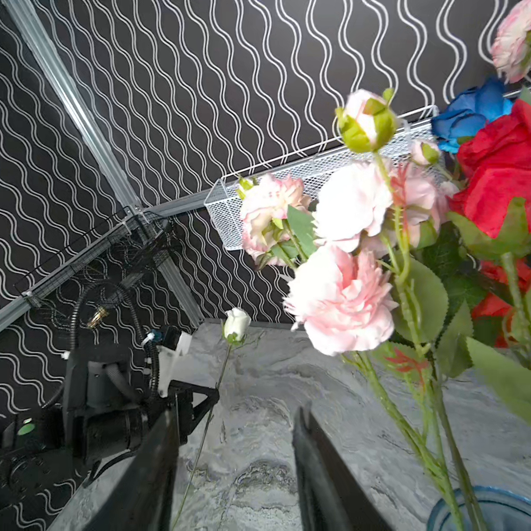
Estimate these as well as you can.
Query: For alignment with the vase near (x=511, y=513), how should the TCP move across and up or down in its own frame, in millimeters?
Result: 213 mm right; 178 mm down
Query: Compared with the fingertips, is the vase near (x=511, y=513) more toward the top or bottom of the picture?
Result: bottom
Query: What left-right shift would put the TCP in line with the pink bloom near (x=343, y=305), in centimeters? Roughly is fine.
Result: 7 cm right
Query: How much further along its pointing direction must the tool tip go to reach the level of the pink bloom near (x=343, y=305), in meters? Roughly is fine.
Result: 0.09 m
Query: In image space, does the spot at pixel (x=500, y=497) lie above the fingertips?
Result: no
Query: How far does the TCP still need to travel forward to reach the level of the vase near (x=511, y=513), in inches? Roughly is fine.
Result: 2 in
